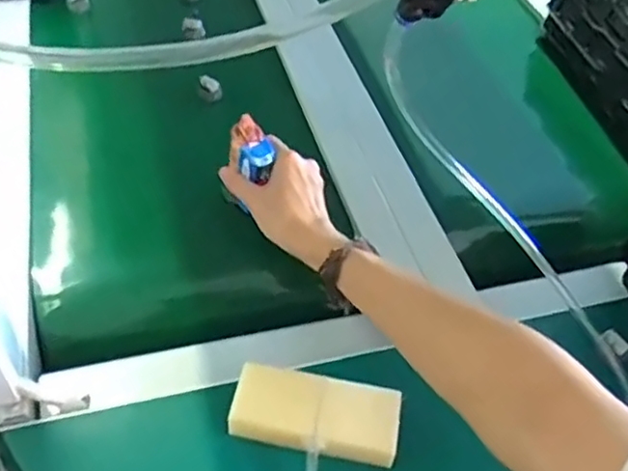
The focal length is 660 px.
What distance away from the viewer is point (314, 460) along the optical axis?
18.48 inches

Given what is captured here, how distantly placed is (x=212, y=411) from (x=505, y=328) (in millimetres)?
231

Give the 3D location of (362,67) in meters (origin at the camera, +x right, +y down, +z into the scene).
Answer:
(0.080, -0.279, 1.098)

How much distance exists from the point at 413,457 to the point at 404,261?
0.194m

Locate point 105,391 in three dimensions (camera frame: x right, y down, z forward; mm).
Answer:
(-169, 126, 532)

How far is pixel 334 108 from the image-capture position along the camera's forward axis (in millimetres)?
744

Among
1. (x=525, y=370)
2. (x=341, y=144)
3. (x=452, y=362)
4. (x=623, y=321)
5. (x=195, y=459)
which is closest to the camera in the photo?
(x=525, y=370)

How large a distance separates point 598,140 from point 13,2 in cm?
75.1

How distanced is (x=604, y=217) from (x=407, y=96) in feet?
1.391

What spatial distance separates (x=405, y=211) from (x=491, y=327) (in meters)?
0.251

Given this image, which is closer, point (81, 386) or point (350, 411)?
point (350, 411)

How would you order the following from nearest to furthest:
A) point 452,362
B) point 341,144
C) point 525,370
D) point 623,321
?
point 525,370 → point 452,362 → point 623,321 → point 341,144

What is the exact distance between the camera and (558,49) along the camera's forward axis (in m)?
0.860

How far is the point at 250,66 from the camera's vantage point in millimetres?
792

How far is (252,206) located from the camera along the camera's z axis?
1.917 feet

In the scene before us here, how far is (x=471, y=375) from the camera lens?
0.411 m

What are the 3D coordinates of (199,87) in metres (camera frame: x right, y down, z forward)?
(-0.132, -0.170, 0.758)

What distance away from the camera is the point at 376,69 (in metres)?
1.096

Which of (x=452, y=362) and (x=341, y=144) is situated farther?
(x=341, y=144)

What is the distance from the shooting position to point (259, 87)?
0.774 metres

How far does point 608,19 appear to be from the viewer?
0.782 metres

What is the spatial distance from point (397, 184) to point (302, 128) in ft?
0.451

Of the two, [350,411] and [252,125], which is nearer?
[350,411]
